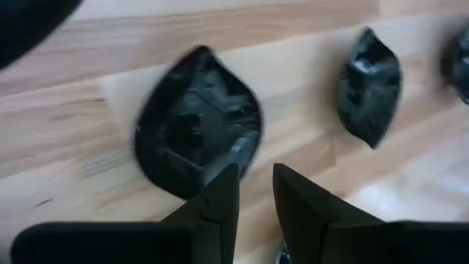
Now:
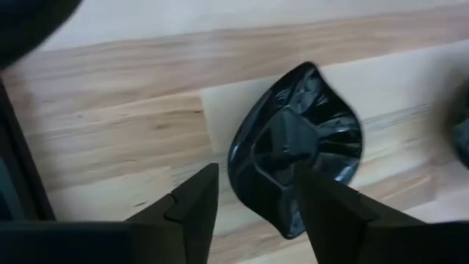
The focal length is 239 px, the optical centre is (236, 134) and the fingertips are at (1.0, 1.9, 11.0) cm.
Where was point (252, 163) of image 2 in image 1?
[164, 146]
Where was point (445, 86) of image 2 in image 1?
[330, 66]
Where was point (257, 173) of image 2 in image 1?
[171, 156]
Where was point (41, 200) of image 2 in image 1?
out of view
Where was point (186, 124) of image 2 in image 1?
[88, 113]
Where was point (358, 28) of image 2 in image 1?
[251, 17]
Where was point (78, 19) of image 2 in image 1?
out of view
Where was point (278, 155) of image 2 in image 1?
[189, 137]
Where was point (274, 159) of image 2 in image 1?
[185, 141]
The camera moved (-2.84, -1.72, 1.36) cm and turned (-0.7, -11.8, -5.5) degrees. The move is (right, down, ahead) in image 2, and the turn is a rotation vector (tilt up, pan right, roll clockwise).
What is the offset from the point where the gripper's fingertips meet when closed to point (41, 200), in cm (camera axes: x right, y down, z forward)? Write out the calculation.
Match in image 1: out of view, so can't triangulate
Estimated depth: about 14.3 cm
Right of the camera = (x - centre x) * depth / focal length = (41 - 236) * 14.3 / 239 = -11.7 cm
Down from the camera = (y - centre y) * depth / focal length = (200 - 134) * 14.3 / 239 = 3.9 cm
From the fingertips = (right, down, depth) - fingertips = (-11.7, 3.9, 14.3) - (1.0, 1.9, 11.0) = (-12.7, 2.0, 3.3) cm
Between the fingers? no
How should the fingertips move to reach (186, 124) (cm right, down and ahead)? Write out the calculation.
Match in image 1: (88, 113)
Lens distortion: small
With the camera's turn undone = (88, 113) rotated by (0.7, 11.8, 5.5) degrees = (151, 102)
Disparity in x = 151 - 186 = -35 px
Pixels from centre = 151 - 236 = -85 px
Depth = (focal length * move right - pixels from centre * move ahead) / disparity = (239 * (-2.84) - (-85) * 1.36) / (-35) = (-678.76 - (-115.6)) / (-35) = -563.16 / (-35) = 16.1 cm
Right of the camera = (x - centre x) * depth / focal length = (186 - 236) * 16.1 / 239 = -3.4 cm
Down from the camera = (y - centre y) * depth / focal length = (124 - 134) * 16.1 / 239 = -0.7 cm
From the fingertips = (right, down, depth) - fingertips = (-3.4, -0.7, 16.1) - (1.0, 1.9, 11.0) = (-4.4, -2.6, 5.1) cm
Between the fingers? no
